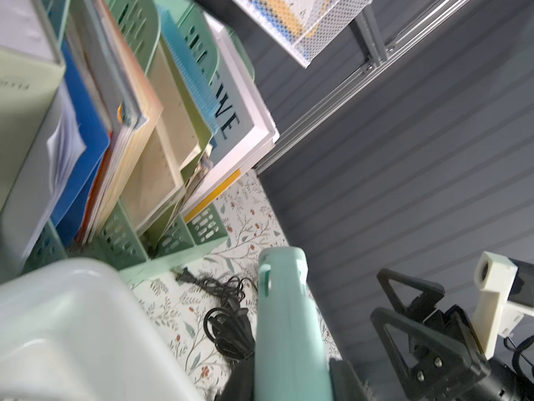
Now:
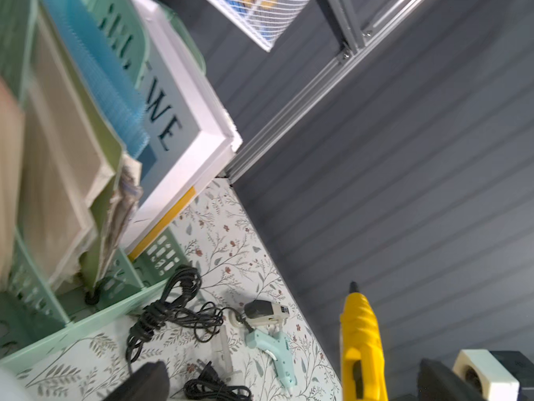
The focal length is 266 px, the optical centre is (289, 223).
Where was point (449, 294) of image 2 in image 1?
[448, 287]
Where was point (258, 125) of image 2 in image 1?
[284, 126]
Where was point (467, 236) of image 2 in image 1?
[468, 235]
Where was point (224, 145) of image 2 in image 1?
[267, 138]
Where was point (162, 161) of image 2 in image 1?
[220, 147]
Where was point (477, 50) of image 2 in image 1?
[488, 69]
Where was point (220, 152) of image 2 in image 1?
[263, 143]
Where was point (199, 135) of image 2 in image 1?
[252, 129]
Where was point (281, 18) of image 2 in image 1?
[320, 44]
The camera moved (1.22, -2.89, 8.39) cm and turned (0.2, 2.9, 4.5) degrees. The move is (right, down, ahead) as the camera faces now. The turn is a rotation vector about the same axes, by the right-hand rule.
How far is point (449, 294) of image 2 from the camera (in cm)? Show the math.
Same point in image 1: (448, 287)
Lens distortion: small
Corrected for the turn = (448, 287) rotated by (-0.2, -2.9, -4.5) degrees = (435, 274)
Parallax in y = 274 − 294 = -20 px
Pixels from centre = 274 − 223 = 51 px
Depth = (focal length × move down − pixels from centre × move ahead) ÷ parallax = (266 × (-2.89) − 51 × 8.39) ÷ (-20) = (-768.74 − 427.89) ÷ (-20) = -1196.63 ÷ (-20) = 59.8 cm
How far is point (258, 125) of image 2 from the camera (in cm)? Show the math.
Same point in image 1: (284, 126)
Lens distortion: small, but non-square pixels can throw off triangulation
Depth by eye ≈ 69.1 cm
